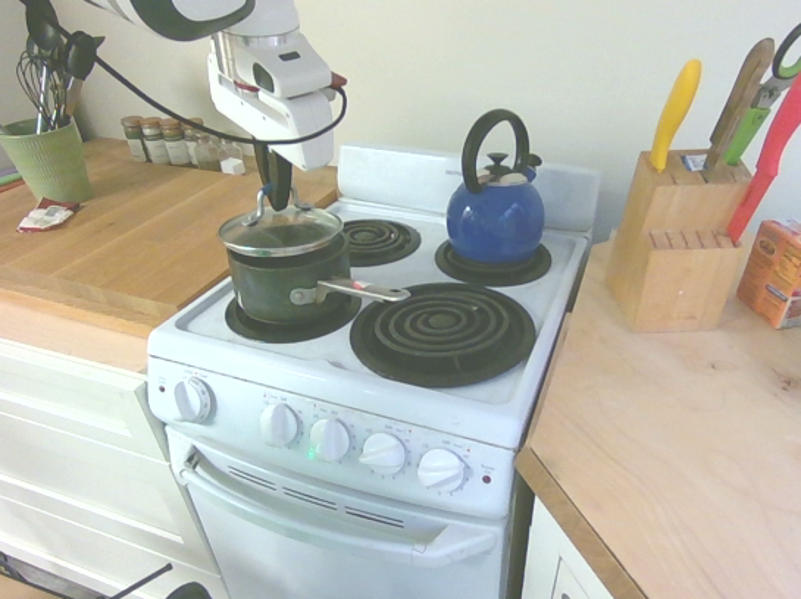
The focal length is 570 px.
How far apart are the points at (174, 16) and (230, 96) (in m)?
0.185
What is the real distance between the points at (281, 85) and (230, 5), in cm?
7.6
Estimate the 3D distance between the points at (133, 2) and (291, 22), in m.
0.149
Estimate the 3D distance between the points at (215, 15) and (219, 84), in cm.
18.1
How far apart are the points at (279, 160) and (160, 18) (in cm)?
20.9
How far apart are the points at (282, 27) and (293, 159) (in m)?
0.125
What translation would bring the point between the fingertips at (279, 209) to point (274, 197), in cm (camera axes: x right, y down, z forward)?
0.0, -0.9, -2.7
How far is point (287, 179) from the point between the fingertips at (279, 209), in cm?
4.9
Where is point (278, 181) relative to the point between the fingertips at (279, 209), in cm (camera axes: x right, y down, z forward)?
1.1, -2.5, -4.4
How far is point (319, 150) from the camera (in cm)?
58.8
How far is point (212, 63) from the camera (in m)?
0.642
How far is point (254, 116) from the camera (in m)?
0.624
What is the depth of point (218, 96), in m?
0.667
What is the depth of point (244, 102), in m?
0.627
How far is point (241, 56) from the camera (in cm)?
54.8
